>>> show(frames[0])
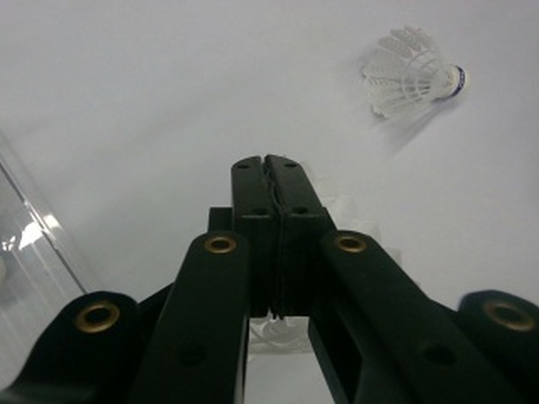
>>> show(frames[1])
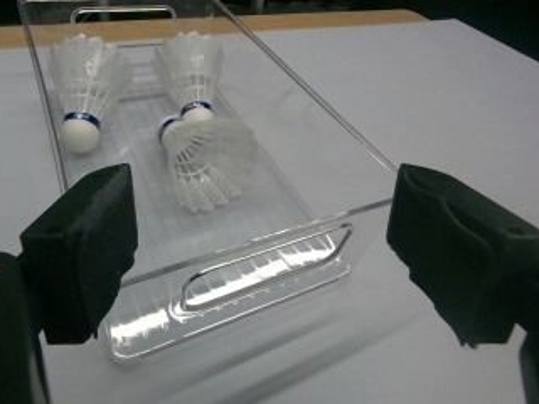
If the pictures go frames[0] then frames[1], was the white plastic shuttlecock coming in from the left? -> no
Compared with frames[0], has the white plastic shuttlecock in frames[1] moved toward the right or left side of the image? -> left
